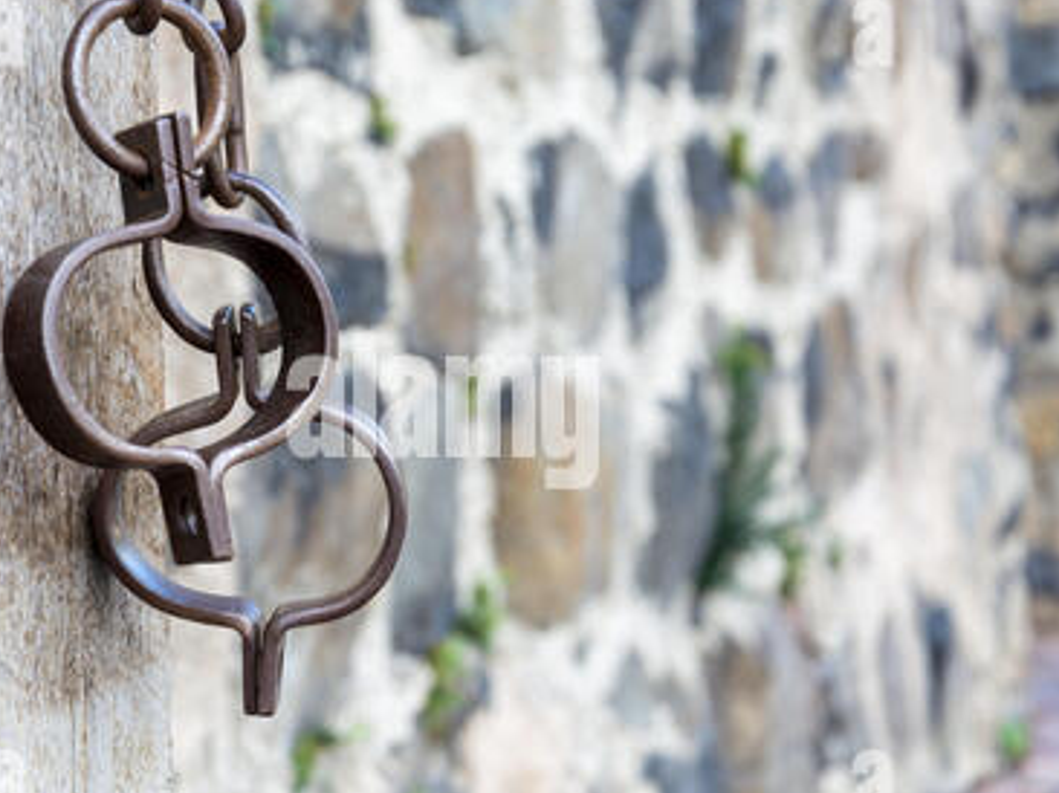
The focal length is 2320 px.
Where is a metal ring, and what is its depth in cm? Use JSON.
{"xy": [201, 50], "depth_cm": 76.3}
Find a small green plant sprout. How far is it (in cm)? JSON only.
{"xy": [747, 478], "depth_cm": 155.2}
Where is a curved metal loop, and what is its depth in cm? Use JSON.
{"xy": [206, 232], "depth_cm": 74.9}
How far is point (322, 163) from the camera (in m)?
1.101
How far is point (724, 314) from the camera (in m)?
1.545
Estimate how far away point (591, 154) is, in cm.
134.3
